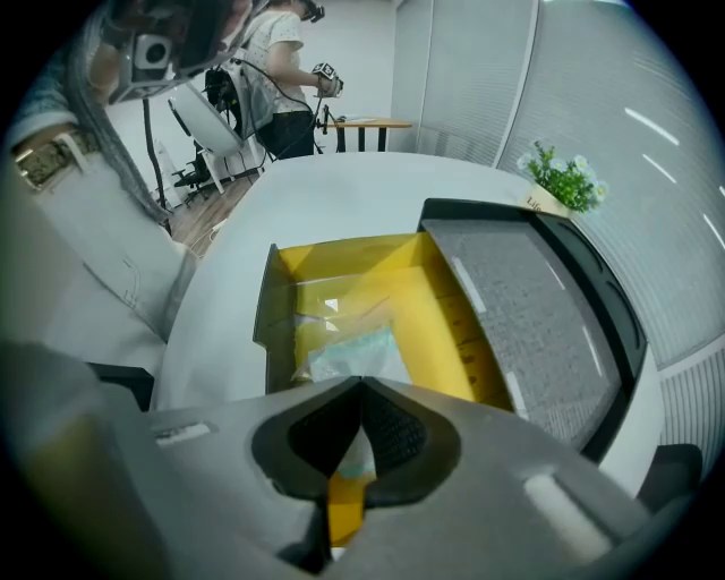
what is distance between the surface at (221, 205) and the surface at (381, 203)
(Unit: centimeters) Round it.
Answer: Approximately 246 cm.
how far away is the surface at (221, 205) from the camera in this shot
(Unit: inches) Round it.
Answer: About 64 in from the camera.
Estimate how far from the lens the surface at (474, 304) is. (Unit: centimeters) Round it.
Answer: That's 9 cm.
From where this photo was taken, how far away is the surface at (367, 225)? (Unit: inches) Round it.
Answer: Depth: 9 in.
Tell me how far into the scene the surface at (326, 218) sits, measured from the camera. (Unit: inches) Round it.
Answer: Maybe 9 in.
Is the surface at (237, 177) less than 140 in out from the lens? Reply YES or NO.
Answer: YES
